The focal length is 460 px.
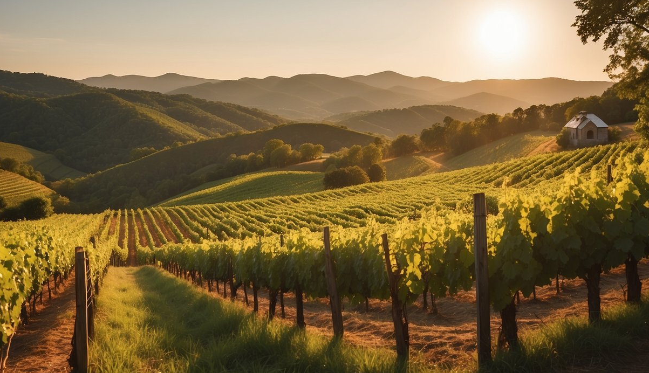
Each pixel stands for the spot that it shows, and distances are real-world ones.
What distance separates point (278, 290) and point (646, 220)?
7.42m

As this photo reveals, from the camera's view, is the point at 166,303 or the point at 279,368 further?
the point at 166,303

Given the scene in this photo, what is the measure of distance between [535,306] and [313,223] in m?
26.8

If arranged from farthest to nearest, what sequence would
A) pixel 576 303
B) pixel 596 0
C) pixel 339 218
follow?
1. pixel 339 218
2. pixel 596 0
3. pixel 576 303

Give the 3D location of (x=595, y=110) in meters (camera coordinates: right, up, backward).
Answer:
(43.68, 12.19, -73.53)

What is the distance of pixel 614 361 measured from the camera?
5161 millimetres

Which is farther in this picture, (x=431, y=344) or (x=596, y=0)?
(x=596, y=0)

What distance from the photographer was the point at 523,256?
583cm

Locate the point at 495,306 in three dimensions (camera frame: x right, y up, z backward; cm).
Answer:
(218, -153, -581)

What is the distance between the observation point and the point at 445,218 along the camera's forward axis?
10.3 m

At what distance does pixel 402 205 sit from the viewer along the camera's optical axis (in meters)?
38.1

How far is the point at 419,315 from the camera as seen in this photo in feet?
35.8

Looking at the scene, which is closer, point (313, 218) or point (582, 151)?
point (313, 218)

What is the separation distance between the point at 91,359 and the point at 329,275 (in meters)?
3.41

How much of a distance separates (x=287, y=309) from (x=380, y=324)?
5.41 metres

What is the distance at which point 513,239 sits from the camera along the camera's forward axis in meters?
5.83

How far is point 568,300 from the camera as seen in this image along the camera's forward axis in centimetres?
973

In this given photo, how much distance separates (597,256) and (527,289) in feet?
4.44

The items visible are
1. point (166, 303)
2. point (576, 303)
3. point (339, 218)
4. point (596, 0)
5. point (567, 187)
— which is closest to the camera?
point (567, 187)

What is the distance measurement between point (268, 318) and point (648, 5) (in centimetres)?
1979

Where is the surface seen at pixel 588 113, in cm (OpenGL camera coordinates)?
(3819, 1055, -6600)

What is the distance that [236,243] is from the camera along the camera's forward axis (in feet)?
50.4

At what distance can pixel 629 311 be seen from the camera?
6.18m
